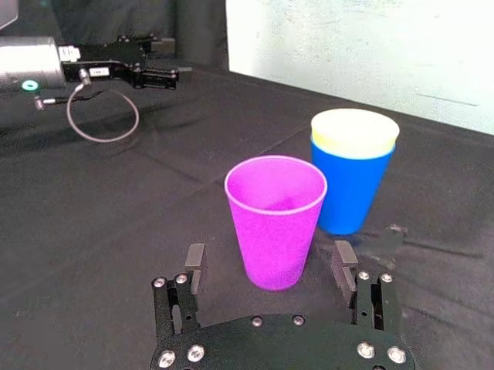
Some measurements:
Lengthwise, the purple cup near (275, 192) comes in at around 3.6 inches.
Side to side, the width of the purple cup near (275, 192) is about 2.1 inches.
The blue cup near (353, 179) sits 8.7 inches from the camera.
